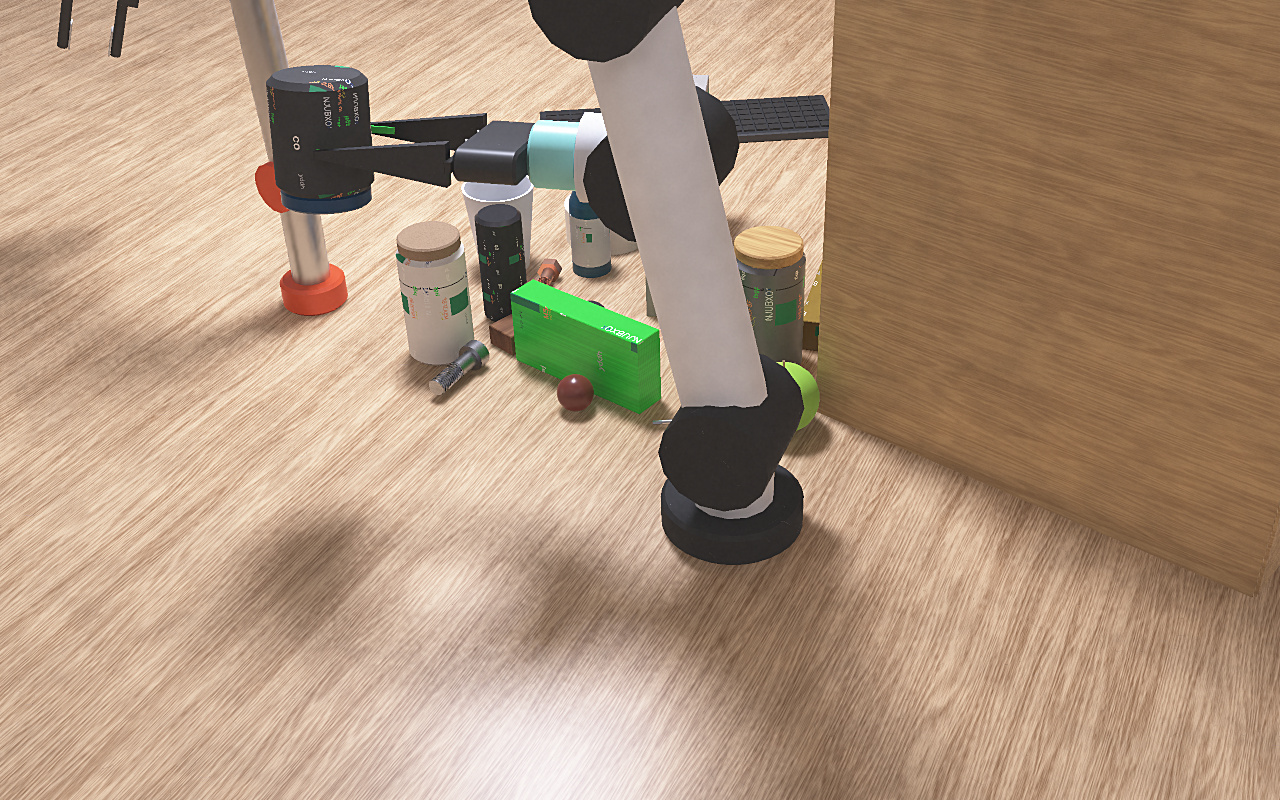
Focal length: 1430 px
Of the bottle at (588, 240) and the point at (906, 217), which has the smaller depth? -> The point at (906, 217).
Which is at a greater distance from the camera, the point at (967, 180) or the point at (556, 277)? -> The point at (556, 277).
The point at (939, 224) or the point at (818, 199), farther from camera? -> The point at (818, 199).
Looking at this photo, what's the depth of the point at (820, 103)? Answer in m. -> 2.15 m.
Is the bolt at (549, 271) more than 1 m from where the picture was taken? -> Yes.
How far away from the viewer does the jar at (434, 291) sit? Answer in m. -> 1.55 m.
Quick check: how far is the bottle at (588, 240) from the jar at (434, 291)? Answer in m. -> 0.26 m.
